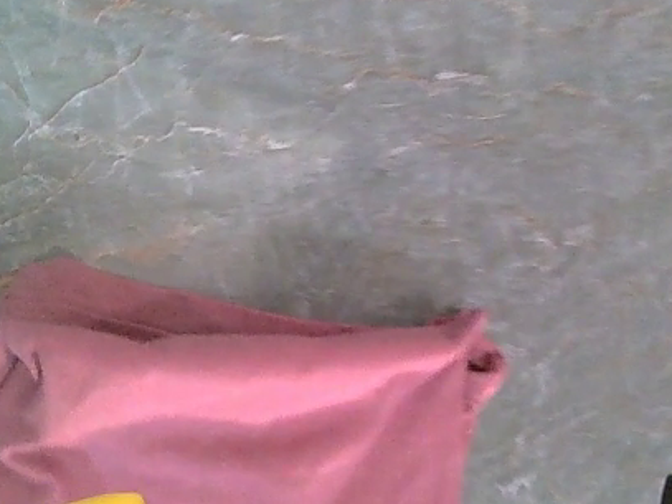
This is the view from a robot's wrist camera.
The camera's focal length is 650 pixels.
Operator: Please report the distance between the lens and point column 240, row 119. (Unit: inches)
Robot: About 10.1 in.
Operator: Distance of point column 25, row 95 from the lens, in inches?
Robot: The depth is 8.6 in.
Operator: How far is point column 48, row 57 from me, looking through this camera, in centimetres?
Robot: Point column 48, row 57 sits about 21.9 cm away.
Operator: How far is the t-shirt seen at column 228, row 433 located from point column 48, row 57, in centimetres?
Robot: Approximately 14.1 cm.
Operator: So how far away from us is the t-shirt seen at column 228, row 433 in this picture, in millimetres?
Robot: Around 237 mm.
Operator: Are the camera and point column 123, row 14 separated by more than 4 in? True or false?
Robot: true
